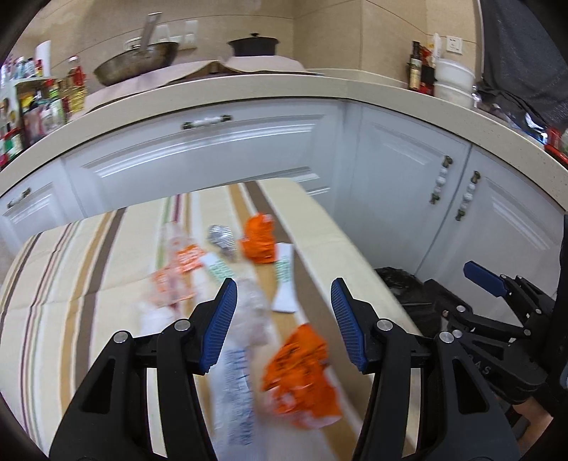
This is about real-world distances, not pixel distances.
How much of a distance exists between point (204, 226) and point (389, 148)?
1.599ft

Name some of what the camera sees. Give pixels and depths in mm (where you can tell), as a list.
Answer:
- beige countertop [249, 92]: 430 mm
- foil ball [222, 237]: 283 mm
- striped tablecloth [71, 284]
- orange wrapper [302, 369]: 139 mm
- clear bag [252, 312]
- white sachet [286, 280]: 234 mm

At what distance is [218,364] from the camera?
0.147m

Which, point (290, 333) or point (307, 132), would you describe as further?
point (307, 132)

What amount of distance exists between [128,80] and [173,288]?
0.638m

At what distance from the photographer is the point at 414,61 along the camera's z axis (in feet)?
1.722

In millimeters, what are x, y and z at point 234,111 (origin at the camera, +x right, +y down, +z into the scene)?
(-120, -280, 458)

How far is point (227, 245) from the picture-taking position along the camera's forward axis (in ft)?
0.896

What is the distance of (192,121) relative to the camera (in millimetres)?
425

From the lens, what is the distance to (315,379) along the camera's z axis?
134 mm

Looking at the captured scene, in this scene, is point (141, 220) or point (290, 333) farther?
point (141, 220)

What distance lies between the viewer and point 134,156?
1.332 ft

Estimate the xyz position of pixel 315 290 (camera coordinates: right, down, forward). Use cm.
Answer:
(3.4, 6.8, 23.4)

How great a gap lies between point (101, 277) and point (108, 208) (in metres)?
0.312

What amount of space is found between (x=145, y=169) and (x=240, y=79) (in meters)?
0.306

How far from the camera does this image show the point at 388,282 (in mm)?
550

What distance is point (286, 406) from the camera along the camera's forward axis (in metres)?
0.115

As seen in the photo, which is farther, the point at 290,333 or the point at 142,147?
the point at 142,147
